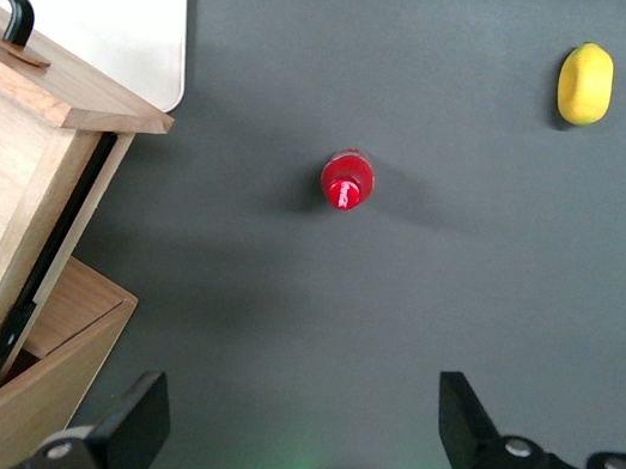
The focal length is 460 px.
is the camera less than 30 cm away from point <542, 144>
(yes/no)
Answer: no
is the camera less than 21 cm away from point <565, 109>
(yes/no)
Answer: no
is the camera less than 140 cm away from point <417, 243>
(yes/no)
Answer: yes
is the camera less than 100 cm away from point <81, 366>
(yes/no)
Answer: yes
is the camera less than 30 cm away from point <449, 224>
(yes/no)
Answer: no
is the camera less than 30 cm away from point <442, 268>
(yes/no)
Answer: no
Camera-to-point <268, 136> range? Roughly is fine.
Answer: Point <268, 136> sits 56 cm from the camera.
